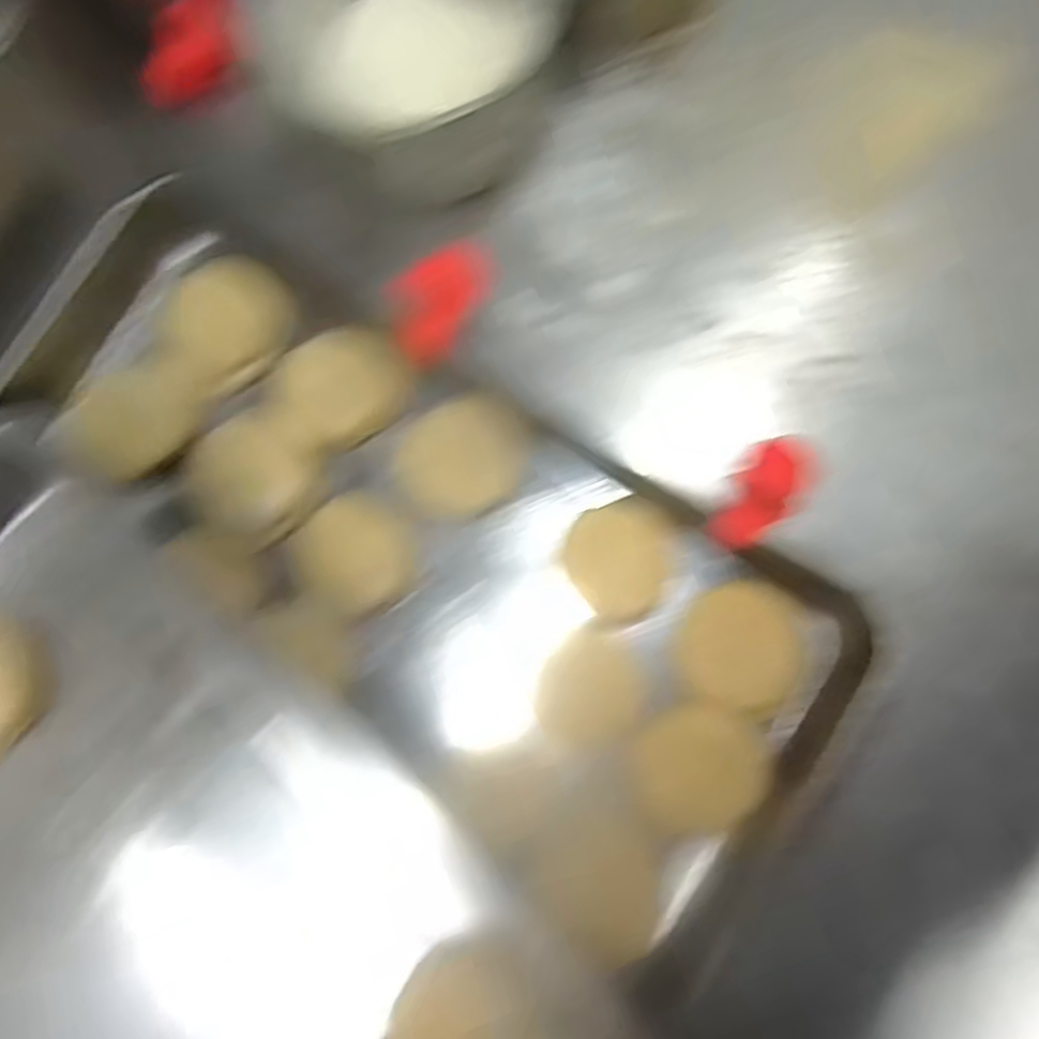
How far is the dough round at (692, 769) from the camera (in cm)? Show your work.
Edge pixels: (630, 768), (771, 768)
Actual size ~ 7.0 cm
Size in pixels = 771 - 630 = 141 px
Focal length ~ 820 px
Distance = focal length * actual size / size in pixels = 820 * 7.0 / 141 = 40.7 cm
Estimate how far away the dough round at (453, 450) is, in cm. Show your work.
Edge pixels: (392, 456), (530, 456)
Actual size ~ 7.6 cm
Size in pixels = 530 - 392 = 138 px
Distance = focal length * actual size / size in pixels = 820 * 7.6 / 138 = 45.2 cm
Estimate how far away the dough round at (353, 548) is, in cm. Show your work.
Edge pixels: (289, 555), (417, 555)
Actual size ~ 6.8 cm
Size in pixels = 417 - 289 = 128 px
Distance = focal length * actual size / size in pixels = 820 * 6.8 / 128 = 43.6 cm
